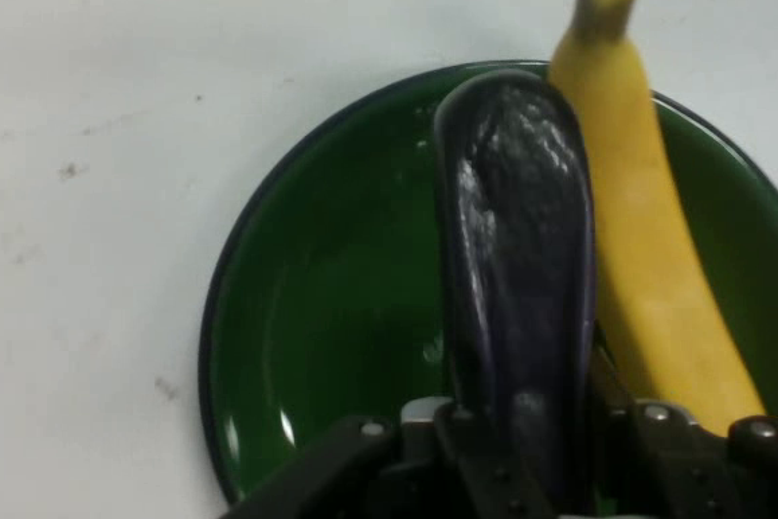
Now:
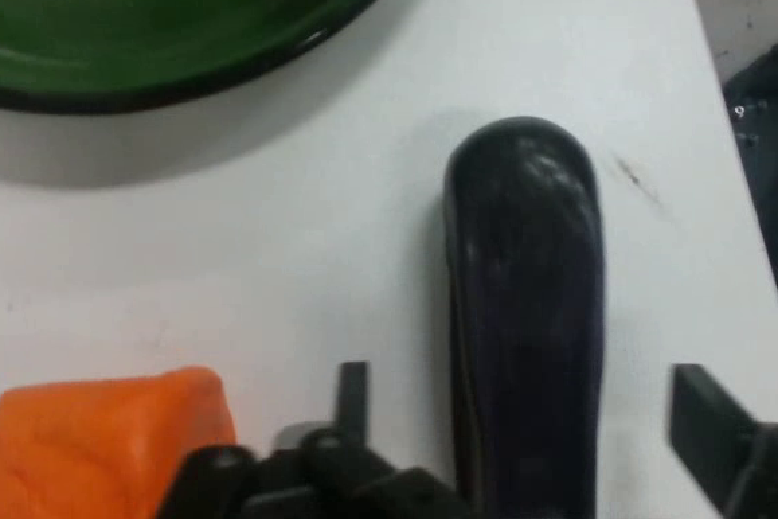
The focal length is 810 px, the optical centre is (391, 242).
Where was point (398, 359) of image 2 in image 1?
out of view
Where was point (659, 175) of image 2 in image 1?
out of view
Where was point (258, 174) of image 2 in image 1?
out of view
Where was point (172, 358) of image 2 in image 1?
out of view
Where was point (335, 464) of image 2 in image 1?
on the gripper
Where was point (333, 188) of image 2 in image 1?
out of view
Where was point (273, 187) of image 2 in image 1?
out of view
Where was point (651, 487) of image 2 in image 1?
out of view
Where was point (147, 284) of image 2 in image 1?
out of view
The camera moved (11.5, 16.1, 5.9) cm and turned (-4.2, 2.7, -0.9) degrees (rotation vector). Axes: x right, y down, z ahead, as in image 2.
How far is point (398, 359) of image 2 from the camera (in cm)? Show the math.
Match in image 1: out of view, so can't triangulate
Estimated depth ≈ 22.9 cm
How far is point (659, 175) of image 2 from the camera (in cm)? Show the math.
Match in image 1: out of view, so can't triangulate
Estimated depth ≈ 24.1 cm
